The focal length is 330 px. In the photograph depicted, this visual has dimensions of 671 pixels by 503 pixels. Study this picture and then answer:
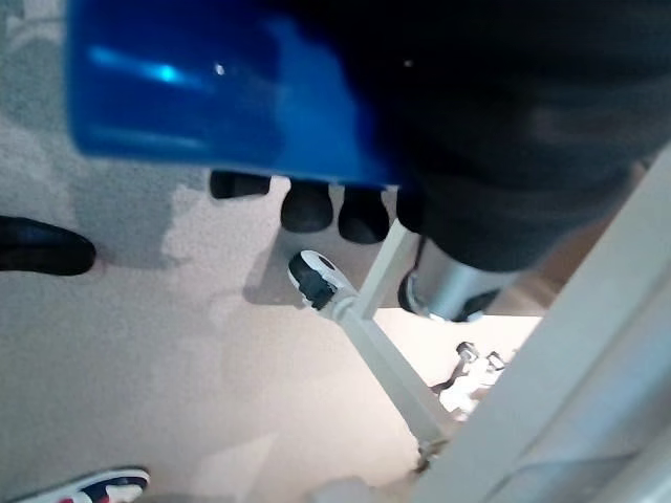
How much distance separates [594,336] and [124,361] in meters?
0.637

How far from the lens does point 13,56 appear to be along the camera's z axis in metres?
0.323

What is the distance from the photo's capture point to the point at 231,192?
104mm

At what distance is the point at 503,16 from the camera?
0.129 feet

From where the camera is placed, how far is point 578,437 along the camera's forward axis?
0.447 feet

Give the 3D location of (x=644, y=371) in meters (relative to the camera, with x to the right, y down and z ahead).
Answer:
(0.112, 0.039, 0.121)

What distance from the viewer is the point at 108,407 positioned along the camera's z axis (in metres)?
0.572

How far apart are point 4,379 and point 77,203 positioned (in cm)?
29.4

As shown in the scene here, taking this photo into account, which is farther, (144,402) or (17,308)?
(144,402)

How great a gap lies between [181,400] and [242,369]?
12.5 cm

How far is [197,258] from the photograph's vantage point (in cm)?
52.5

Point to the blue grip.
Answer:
[211,94]

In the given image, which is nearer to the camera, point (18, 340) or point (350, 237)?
point (350, 237)

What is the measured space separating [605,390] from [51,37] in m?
0.531

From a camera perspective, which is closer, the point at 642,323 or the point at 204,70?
the point at 204,70

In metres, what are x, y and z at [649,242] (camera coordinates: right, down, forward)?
(0.115, -0.009, 0.122)

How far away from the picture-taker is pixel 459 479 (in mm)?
174

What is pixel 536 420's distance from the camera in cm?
14.5
